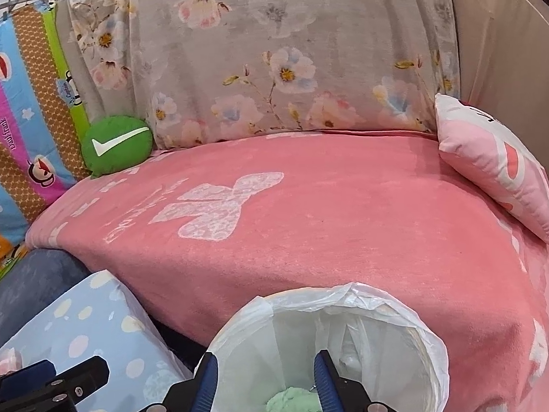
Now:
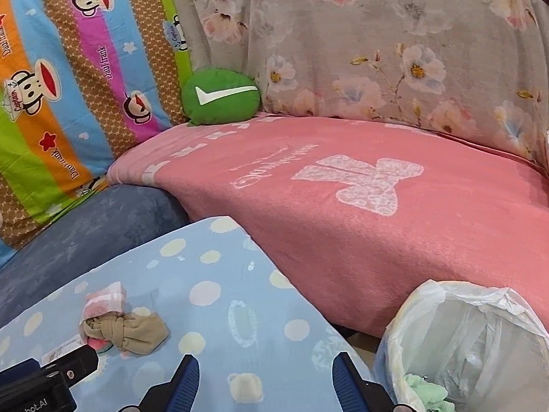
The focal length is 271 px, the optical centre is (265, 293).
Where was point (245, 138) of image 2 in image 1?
[131, 185]
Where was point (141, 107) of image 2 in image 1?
[44, 171]
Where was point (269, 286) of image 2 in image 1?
[120, 332]
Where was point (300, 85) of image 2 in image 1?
[184, 117]
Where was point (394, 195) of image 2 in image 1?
[238, 214]
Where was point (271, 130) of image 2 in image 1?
[155, 170]
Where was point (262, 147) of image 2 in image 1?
[140, 192]
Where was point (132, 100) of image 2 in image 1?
[35, 166]
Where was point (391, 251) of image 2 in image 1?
[225, 275]
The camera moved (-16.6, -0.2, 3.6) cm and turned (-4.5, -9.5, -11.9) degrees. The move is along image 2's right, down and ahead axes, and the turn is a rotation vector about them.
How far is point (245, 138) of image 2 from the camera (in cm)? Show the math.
Same point in image 1: (131, 185)
Lens distortion: too large to triangulate
Depth ≈ 75.5 cm
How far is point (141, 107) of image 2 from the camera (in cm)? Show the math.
Same point in image 1: (44, 171)
Lens distortion: too large to triangulate
Depth ≈ 80.3 cm
